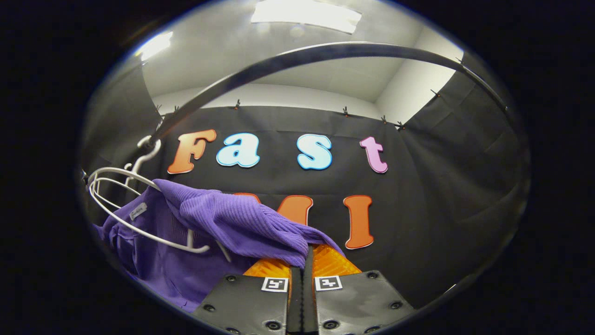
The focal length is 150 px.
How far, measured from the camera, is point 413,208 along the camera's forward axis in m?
0.736

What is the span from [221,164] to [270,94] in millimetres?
1734

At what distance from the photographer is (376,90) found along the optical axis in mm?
2064

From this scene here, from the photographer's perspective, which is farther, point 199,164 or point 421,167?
point 421,167

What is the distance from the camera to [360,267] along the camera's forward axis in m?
0.535

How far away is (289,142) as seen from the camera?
2.810 ft

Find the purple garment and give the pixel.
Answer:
[223,218]

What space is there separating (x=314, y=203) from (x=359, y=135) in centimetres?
66.9

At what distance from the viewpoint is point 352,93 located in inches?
86.38

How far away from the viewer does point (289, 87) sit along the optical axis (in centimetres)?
208.2

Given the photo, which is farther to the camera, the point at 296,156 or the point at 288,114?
the point at 288,114

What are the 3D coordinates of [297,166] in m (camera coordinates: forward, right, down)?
(0.771, -0.010, -0.024)

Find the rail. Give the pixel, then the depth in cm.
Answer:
(297, 58), 9.1 cm

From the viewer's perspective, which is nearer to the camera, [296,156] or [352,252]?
[352,252]

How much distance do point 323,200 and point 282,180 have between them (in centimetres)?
22.6

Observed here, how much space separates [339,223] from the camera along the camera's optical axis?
0.647 m

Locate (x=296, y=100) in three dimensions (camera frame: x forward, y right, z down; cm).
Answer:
(191.0, -4.1, -113.7)

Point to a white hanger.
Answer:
[139,228]

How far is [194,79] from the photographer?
4.952 ft

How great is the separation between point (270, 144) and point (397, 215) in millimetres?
892
